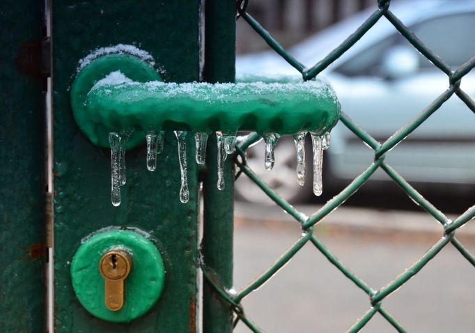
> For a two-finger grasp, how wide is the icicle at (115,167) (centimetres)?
0.5 cm.
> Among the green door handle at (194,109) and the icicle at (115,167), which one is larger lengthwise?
The green door handle.
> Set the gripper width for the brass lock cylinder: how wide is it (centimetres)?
1.4 cm.
